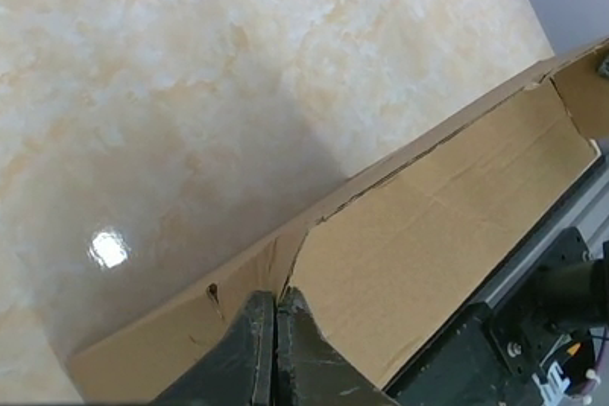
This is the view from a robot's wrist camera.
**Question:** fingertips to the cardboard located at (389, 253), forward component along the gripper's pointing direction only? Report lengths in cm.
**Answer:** 5.6 cm.

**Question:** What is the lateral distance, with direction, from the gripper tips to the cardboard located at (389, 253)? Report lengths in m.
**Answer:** Right 0.042 m.

